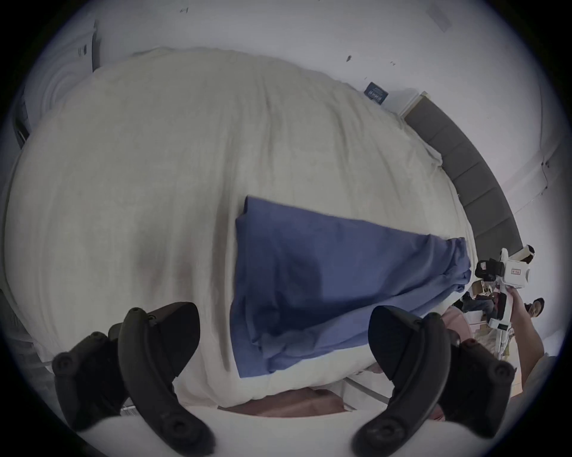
Depth estimate for the surface at <294, 245>, please.
[a] 6.9 in
[b] 11.4 in
[c] 31.1 in
[d] 18.8 in
Answer: a
does the surface at <274, 223> exceed 10 in in distance from the camera
[a] No
[b] Yes
Answer: a
Distance of the surface at <277, 132> from the lens?
[a] 18.5 in
[b] 4.9 in
[c] 9.5 in
[d] 35.9 in
Answer: c
As seen in the photo, which lies farther from the camera: the surface at <339, 175> or the surface at <245, 292>?
[a] the surface at <339, 175>
[b] the surface at <245, 292>
Answer: a
Can you tell how far the surface at <186, 332> is from the camera?
[a] 2.7 in
[b] 13.7 in
[c] 8.0 in
[d] 4.7 in
Answer: a
